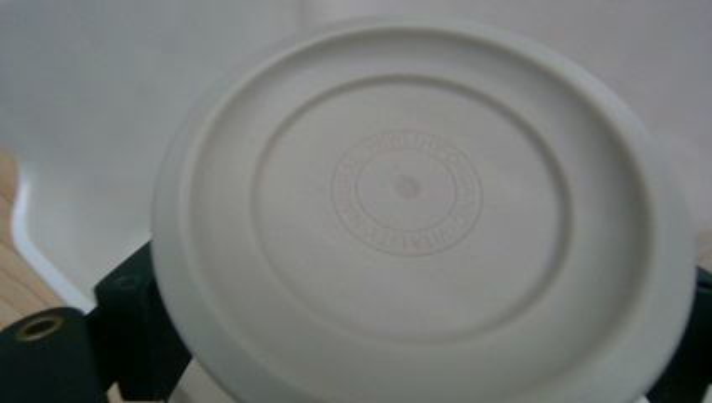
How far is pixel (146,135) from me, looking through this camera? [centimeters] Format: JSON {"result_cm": 13.1}
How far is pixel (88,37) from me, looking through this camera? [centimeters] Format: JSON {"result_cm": 10.2}
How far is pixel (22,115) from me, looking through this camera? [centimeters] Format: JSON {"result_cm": 9.7}
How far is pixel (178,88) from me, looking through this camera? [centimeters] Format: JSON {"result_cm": 13.3}
